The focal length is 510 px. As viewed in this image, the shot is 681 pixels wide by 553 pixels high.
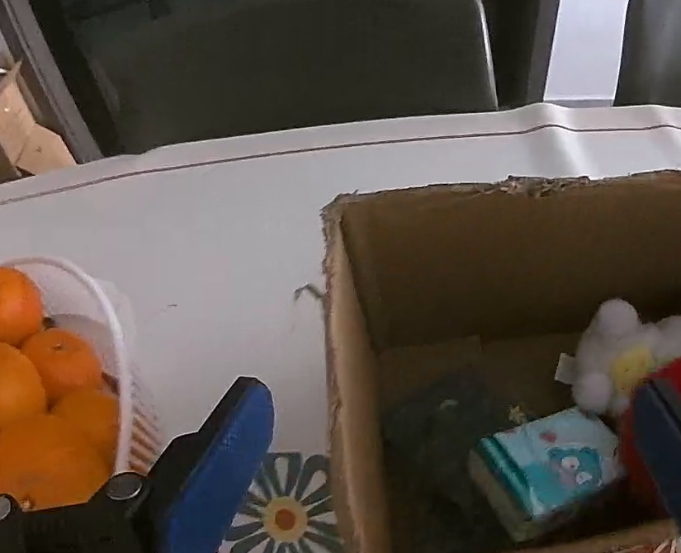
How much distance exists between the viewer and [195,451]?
9.3 centimetres

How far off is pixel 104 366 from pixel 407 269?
0.237 meters

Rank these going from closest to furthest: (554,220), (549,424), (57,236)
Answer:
(554,220) < (549,424) < (57,236)

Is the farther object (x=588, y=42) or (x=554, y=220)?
(x=588, y=42)

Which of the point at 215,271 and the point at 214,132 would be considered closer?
the point at 215,271

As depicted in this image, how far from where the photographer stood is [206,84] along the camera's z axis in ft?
1.477

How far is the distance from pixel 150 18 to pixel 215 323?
1.271 metres

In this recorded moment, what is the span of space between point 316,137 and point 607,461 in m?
0.365

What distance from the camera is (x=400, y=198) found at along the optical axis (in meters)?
0.203

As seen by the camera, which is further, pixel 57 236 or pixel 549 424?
pixel 57 236

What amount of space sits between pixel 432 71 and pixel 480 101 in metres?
0.055

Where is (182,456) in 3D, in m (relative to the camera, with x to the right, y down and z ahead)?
(-0.032, 0.034, 0.091)

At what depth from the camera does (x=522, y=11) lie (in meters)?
1.269

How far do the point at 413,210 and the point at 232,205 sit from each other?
25.4 centimetres

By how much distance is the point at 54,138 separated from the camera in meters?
1.429

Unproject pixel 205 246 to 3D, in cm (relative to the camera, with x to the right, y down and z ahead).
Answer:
(-11.2, -2.3, 40.6)

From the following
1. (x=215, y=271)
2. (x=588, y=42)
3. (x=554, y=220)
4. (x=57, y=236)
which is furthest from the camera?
(x=588, y=42)

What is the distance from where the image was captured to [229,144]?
1.545 ft

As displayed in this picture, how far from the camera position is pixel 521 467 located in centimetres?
21.2

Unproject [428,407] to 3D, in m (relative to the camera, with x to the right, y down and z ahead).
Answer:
(0.046, 0.072, 0.267)

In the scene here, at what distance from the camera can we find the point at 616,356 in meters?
0.231

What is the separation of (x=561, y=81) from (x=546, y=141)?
1099 mm

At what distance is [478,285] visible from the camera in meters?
0.254
